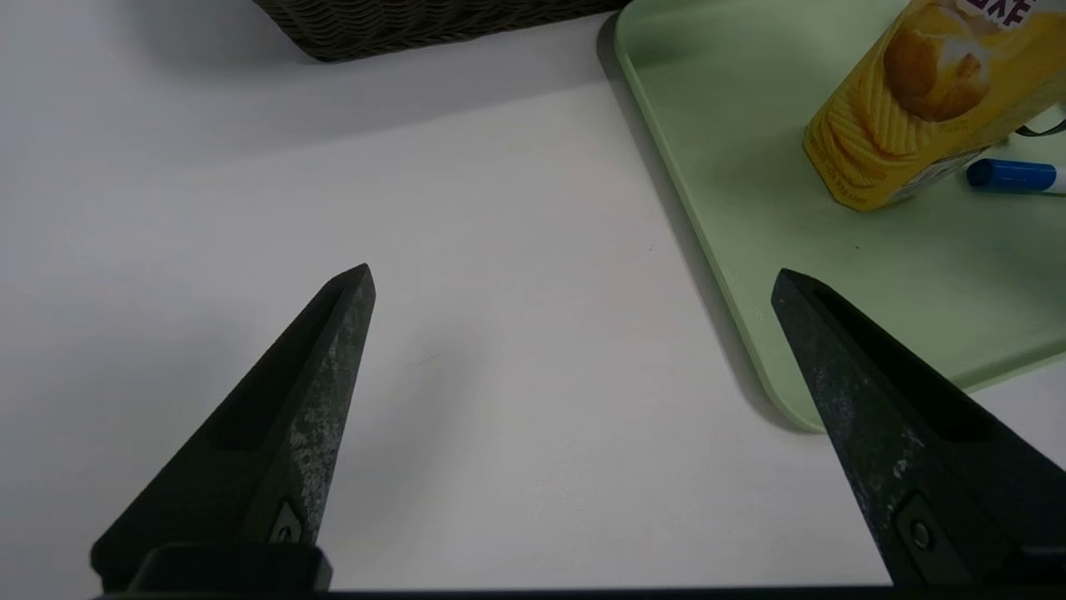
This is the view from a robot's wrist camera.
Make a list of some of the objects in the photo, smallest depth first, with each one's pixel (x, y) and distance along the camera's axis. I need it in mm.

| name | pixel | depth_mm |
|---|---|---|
| yellow food box | [948, 81] | 218 |
| blue marker | [989, 174] | 294 |
| green tray | [727, 92] | 315 |

